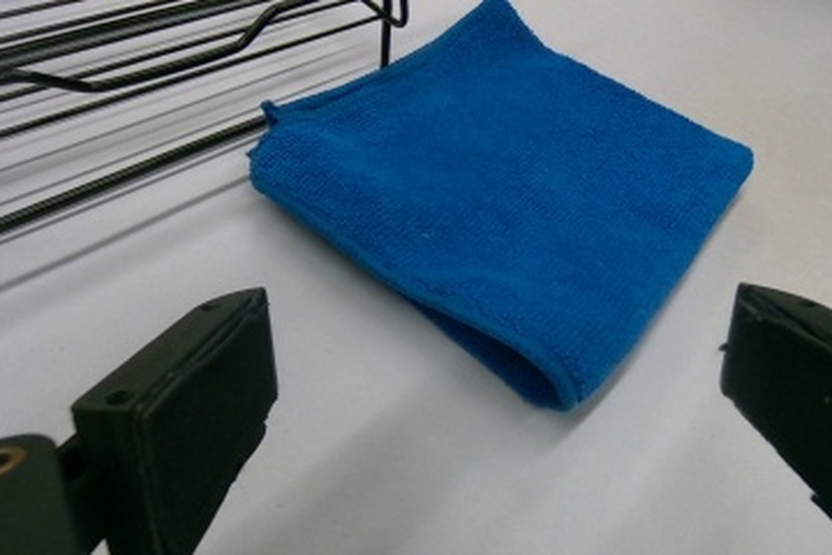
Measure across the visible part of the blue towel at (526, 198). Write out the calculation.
Real size: about 14.8 cm
Edges: (357, 81), (666, 294)
Size in pixels = sqrt((666 - 357)^2 + (294 - 81)^2) = 375 px
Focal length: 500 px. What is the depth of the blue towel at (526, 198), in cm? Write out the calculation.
Distance = focal length * real size / size in pixels = 500 * 14.8 / 375 = 19.7 cm
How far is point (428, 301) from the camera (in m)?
0.158
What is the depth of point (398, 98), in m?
0.212
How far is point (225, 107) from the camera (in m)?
0.223
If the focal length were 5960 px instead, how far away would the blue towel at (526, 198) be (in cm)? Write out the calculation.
Distance = focal length * real size / size in pixels = 5960 * 14.8 / 375 = 235.2 cm
